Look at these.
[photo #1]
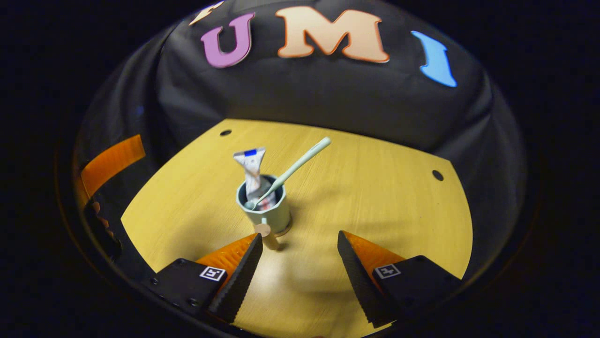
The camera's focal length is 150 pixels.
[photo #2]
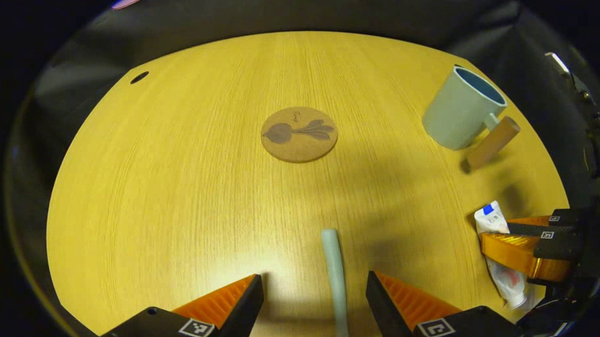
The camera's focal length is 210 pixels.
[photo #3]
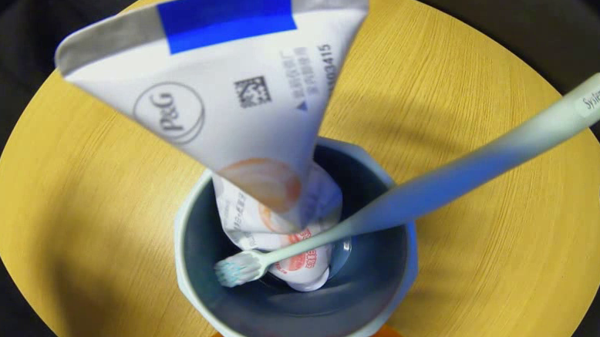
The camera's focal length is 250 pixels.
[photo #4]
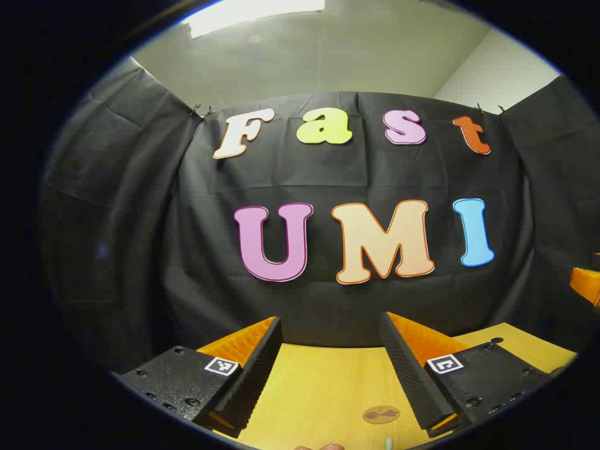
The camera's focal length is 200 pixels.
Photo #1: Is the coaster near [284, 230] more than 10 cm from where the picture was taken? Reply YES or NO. YES
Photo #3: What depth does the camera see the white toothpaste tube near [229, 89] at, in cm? around 4.0 cm
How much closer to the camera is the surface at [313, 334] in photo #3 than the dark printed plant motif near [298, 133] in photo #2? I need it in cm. 15.1 cm
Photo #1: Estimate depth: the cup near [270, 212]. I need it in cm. around 20.6 cm
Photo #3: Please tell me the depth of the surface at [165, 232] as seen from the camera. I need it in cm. around 17.8 cm
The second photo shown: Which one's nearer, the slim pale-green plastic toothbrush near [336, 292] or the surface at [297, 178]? the slim pale-green plastic toothbrush near [336, 292]
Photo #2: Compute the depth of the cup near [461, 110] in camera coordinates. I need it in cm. around 16.2 cm
